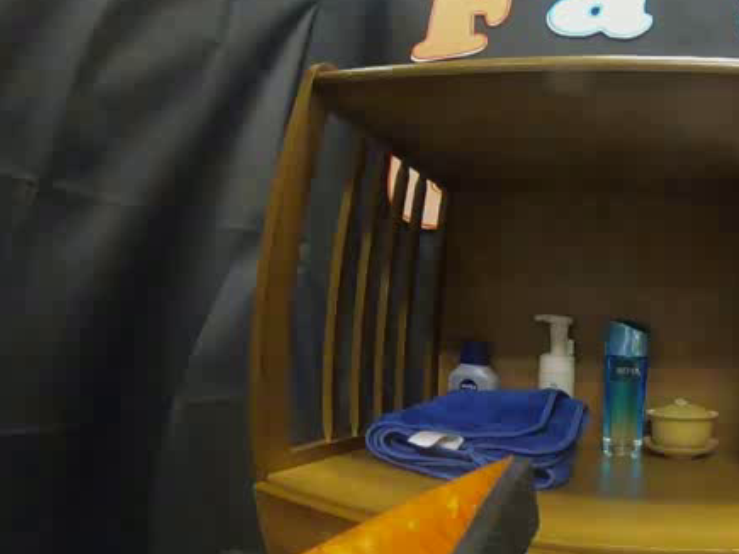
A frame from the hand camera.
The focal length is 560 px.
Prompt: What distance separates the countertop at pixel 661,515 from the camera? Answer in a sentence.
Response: The depth of the countertop at pixel 661,515 is 37.0 centimeters.

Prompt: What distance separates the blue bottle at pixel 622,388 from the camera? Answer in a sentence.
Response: The depth of the blue bottle at pixel 622,388 is 59.7 centimeters.

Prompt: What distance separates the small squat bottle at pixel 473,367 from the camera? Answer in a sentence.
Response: The depth of the small squat bottle at pixel 473,367 is 71.2 centimeters.

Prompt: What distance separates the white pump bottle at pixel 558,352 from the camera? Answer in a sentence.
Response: The depth of the white pump bottle at pixel 558,352 is 66.3 centimeters.

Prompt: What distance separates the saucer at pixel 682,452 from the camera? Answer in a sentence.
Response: The depth of the saucer at pixel 682,452 is 53.0 centimeters.

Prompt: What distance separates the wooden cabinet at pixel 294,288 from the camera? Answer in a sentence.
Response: The depth of the wooden cabinet at pixel 294,288 is 50.8 centimeters.

